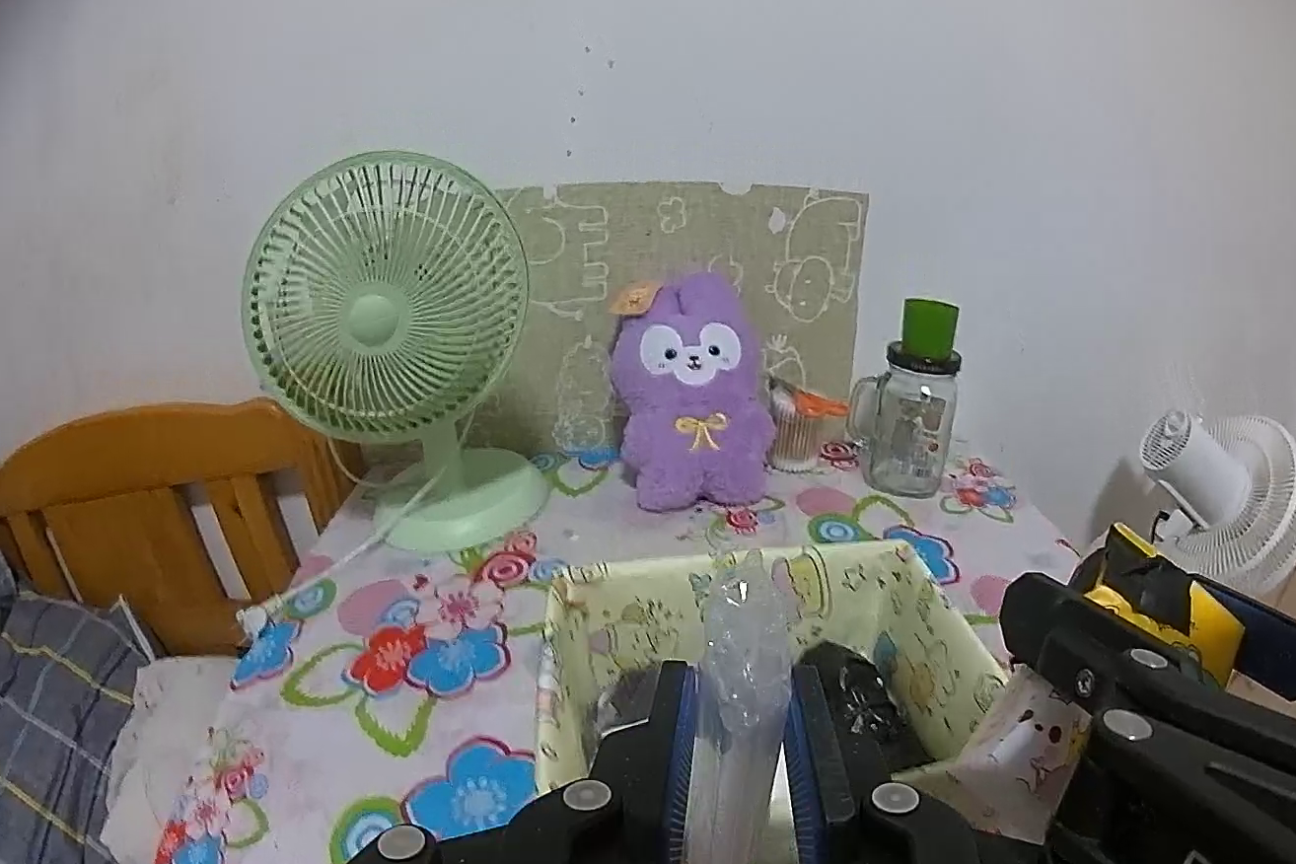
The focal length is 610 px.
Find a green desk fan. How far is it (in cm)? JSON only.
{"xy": [391, 325], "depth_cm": 33.4}
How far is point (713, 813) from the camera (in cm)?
11.5
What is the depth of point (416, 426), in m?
0.409
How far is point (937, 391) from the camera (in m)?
0.525
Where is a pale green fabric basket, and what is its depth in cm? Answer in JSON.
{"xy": [941, 622], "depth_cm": 28.4}
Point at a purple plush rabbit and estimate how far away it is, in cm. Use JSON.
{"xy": [689, 396], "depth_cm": 51.6}
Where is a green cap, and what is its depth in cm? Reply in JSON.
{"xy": [929, 328], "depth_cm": 50.3}
